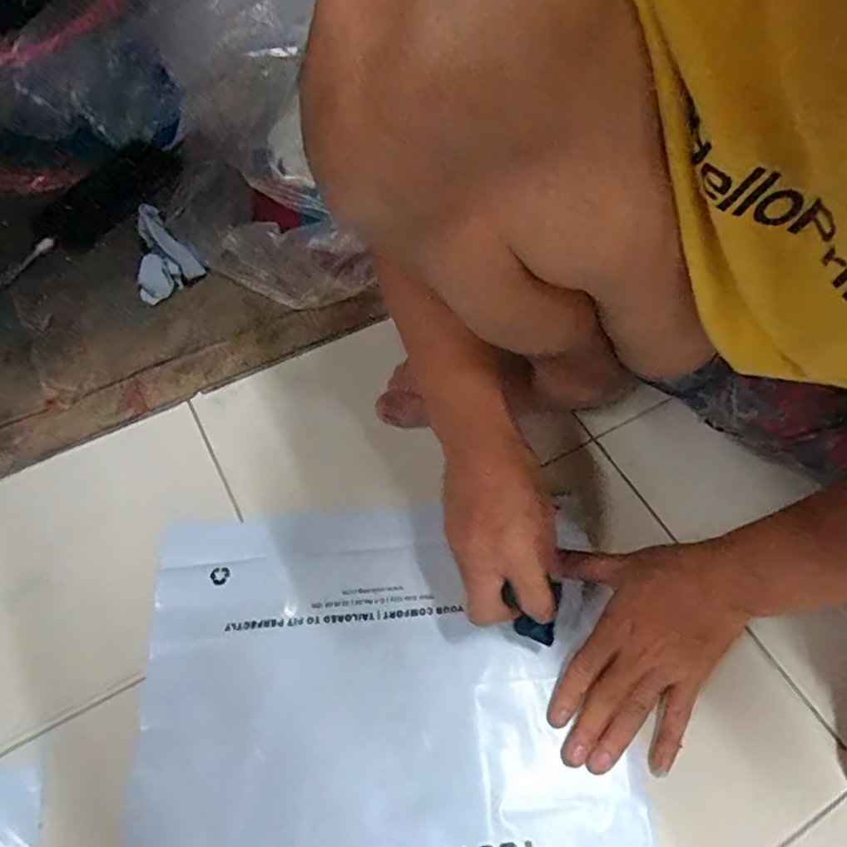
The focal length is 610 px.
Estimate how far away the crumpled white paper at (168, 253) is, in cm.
60.1
